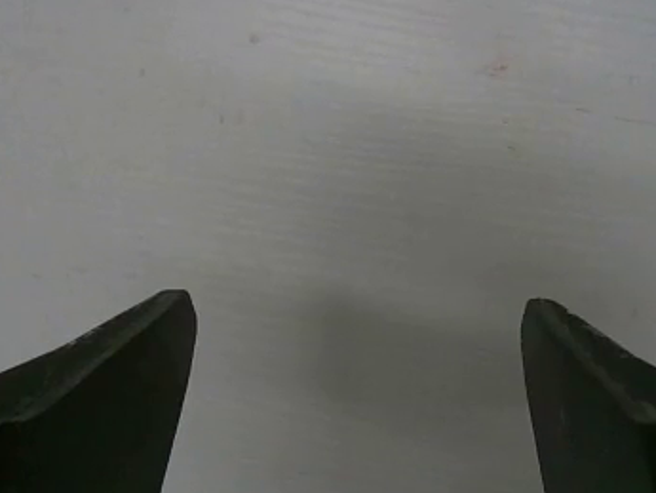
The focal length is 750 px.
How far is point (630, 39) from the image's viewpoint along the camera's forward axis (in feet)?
0.588

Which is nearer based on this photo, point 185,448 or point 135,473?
point 135,473

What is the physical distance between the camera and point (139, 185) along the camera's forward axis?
0.714ft

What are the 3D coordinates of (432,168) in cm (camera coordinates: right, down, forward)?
(2.8, -2.1, 19.9)

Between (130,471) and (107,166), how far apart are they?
4.61 inches

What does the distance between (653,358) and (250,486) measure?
0.129 m

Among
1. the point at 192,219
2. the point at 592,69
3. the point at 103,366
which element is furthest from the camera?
the point at 192,219

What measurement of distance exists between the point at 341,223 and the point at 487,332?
52 mm

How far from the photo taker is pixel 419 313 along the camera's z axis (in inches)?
8.34

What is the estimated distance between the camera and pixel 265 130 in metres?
0.205

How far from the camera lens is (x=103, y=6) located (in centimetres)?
20.4

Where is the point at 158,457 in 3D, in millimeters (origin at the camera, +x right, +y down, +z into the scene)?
(-30, 38, 137)

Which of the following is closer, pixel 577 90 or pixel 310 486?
pixel 577 90

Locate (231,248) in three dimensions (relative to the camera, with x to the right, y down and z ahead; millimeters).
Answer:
(-28, 0, 218)

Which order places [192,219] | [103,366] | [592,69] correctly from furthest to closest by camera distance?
[192,219], [592,69], [103,366]

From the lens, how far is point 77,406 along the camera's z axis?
10.1cm

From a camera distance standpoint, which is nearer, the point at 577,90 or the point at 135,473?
the point at 135,473

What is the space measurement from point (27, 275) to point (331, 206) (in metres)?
0.098

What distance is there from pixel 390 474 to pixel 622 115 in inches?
4.95

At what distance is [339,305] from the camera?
0.216 m

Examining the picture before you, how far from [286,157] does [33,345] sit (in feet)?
0.340

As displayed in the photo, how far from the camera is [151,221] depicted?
22.0 cm

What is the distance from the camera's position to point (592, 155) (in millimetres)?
189
